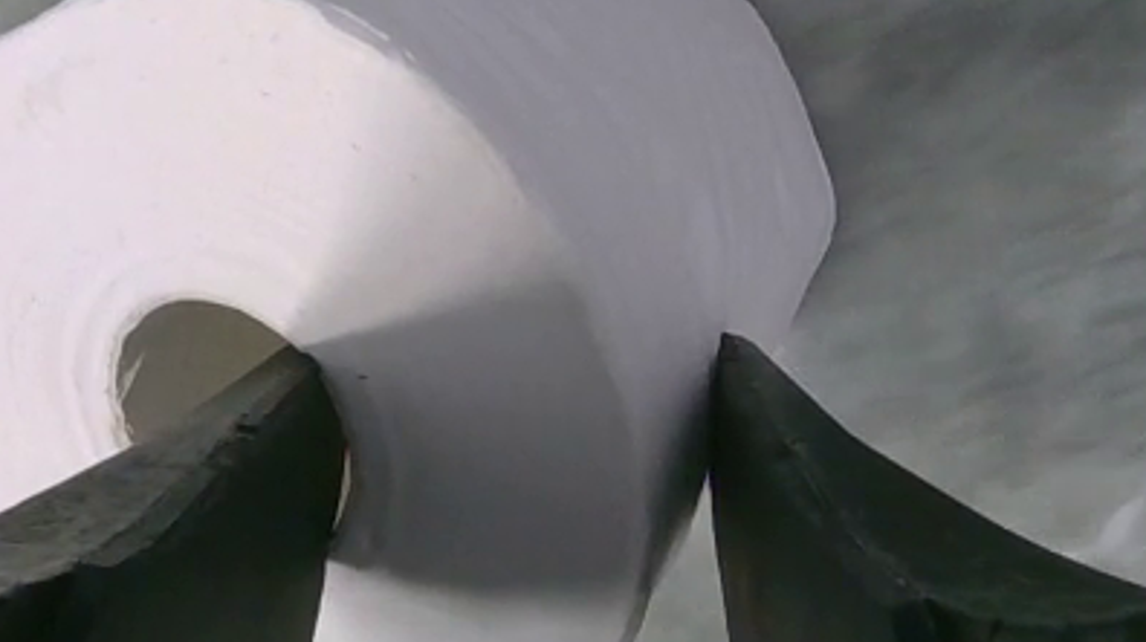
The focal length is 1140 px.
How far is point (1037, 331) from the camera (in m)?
0.202
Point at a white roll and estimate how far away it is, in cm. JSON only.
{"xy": [493, 154], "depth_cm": 11.2}
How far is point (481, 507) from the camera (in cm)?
12.7
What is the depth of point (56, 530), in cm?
8.2
